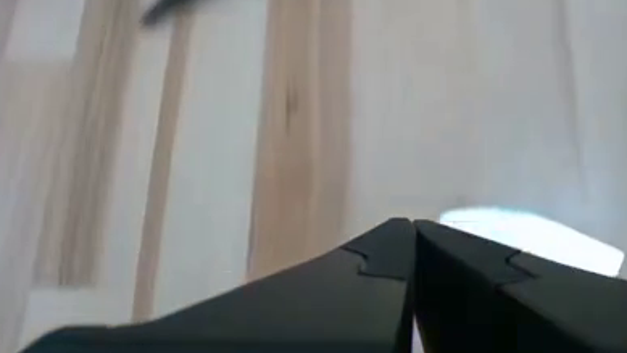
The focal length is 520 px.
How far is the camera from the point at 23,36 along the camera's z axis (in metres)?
0.251

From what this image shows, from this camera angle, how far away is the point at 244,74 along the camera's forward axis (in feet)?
0.760

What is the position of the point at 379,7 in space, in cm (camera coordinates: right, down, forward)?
(3.0, -7.6, 23.1)

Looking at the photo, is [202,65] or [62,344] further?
[202,65]

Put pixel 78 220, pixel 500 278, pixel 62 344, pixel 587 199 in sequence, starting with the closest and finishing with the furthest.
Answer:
pixel 62 344 → pixel 500 278 → pixel 587 199 → pixel 78 220

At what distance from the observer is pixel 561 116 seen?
0.208m

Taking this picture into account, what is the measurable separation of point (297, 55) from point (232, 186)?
0.208ft

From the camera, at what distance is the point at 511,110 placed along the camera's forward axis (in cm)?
21.1

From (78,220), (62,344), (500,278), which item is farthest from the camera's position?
(78,220)

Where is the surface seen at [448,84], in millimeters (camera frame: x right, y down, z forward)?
(58, -39, 218)

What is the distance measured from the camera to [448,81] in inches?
8.58

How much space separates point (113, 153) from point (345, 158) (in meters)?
0.099

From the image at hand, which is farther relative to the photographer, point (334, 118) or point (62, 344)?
point (334, 118)

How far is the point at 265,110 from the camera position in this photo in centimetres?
22.6

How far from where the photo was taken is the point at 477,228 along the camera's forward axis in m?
0.202

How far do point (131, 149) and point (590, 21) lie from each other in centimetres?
20.6

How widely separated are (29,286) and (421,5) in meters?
0.201

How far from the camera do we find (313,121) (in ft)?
0.728

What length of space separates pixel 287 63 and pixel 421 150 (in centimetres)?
7.0

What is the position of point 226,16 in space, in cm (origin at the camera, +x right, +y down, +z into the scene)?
(-3.9, -7.3, 24.0)

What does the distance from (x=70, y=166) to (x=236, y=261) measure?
84 mm

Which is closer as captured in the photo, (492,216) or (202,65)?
(492,216)

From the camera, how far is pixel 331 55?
0.749 ft
